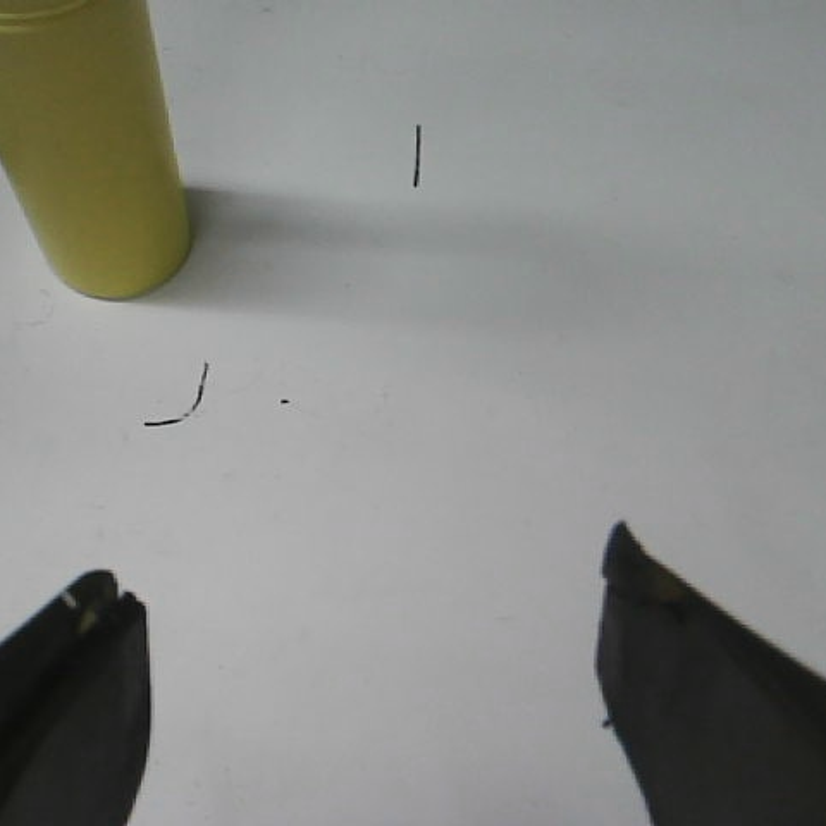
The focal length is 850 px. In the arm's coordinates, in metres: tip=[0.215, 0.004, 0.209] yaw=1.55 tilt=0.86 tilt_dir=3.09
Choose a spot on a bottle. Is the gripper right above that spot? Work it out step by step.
Bottle: at (59, 76)
Where the gripper would land: (351, 763)
Error right in the image ≈ -0.087 m
Error up in the image ≈ 0.178 m
Image right, in the arm's axes = (cos(yaw), sin(yaw)) = (cos(1.55), sin(1.55)) = (0.021, 1.000)
Image up, in the arm's axes = (-sin(yaw), cos(yaw)) = (-1.000, 0.021)
Move = error right × image right + error up × image up = -0.087 × (0.021, 1.000) + 0.178 × (-1.000, 0.021) = (-0.180, -0.083) m
Goal = tip + move = (0.215, 0.004) + (-0.180, -0.083) = (0.035, -0.079) m
Distance to move = √((-0.180)² + (-0.083)²) = 0.198 m
Lined up (within 0.02 m)? 0.198 ≥ 0.02, so no
